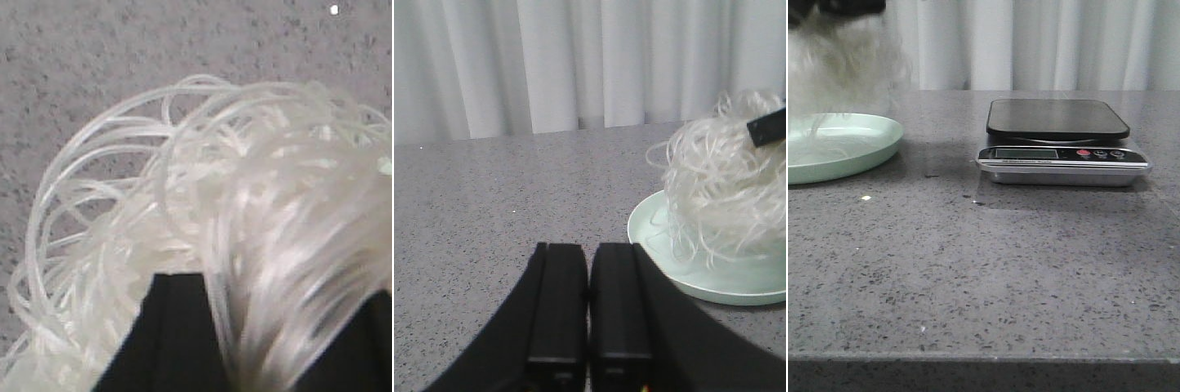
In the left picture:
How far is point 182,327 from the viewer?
0.093 m

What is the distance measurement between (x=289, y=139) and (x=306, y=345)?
40 mm

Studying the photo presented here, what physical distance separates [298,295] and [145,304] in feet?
0.076

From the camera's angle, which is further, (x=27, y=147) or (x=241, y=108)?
(x=27, y=147)

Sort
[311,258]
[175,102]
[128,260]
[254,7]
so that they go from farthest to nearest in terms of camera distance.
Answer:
[254,7], [175,102], [128,260], [311,258]

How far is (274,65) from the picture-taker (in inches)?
12.74

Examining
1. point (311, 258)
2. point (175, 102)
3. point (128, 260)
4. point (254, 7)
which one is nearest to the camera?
point (311, 258)

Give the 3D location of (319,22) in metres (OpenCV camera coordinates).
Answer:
(0.065, -0.091, 0.335)

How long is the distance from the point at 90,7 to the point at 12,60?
54 millimetres

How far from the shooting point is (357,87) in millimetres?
305

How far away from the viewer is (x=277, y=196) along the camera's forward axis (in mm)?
110

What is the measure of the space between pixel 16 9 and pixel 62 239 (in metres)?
0.168

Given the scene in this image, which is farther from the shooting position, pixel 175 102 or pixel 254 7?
pixel 254 7

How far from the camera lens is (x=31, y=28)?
374 millimetres

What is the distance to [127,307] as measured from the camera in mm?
134

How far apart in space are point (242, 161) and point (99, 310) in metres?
0.049

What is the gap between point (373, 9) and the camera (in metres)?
0.333

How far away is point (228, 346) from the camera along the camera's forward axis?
9.9 centimetres

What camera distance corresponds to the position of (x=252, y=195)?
112 mm

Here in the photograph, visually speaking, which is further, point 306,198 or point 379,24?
point 379,24

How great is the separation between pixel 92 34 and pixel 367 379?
1.018 ft

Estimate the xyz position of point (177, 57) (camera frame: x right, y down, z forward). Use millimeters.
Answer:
(-10, -73, 339)

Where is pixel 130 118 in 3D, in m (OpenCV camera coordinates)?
(-0.032, -0.037, 0.315)
